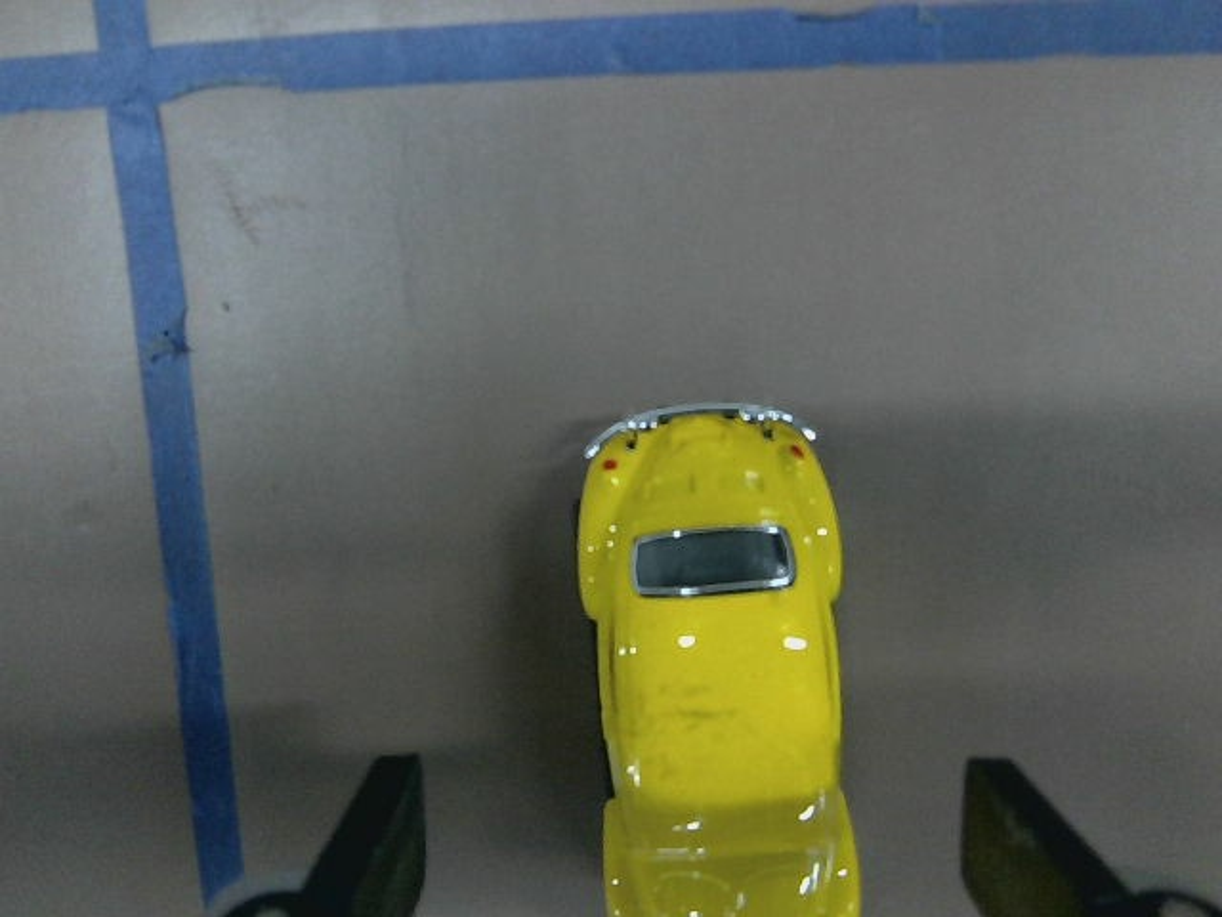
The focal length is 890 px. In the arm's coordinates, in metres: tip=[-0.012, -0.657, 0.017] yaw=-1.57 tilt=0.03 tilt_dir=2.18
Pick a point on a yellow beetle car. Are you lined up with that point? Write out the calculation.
Yellow beetle car: pixel (707, 524)
Spot straight below the gripper: (684, 779)
Offset right in the image ~ 0.004 m
Offset up in the image ~ 0.049 m
Image right, in the arm's axes = (cos(yaw), sin(yaw)) = (cos(-1.57), sin(-1.57)) = (0.001, -1.000)
Image up, in the arm's axes = (-sin(yaw), cos(yaw)) = (1.000, 0.001)
Move = offset right * image right + offset up * image up = 0.004 * (0.001, -1.000) + 0.049 * (1.000, 0.001) = (0.049, -0.004) m
Target = tip + move = (-0.012, -0.657) + (0.049, -0.004) = (0.037, -0.661) m
Length of the move = sqrt(0.049**2 + (-0.004)**2) = 0.049 m
Lined up (within 0.02 m)? 0.049 >= 0.02, so no
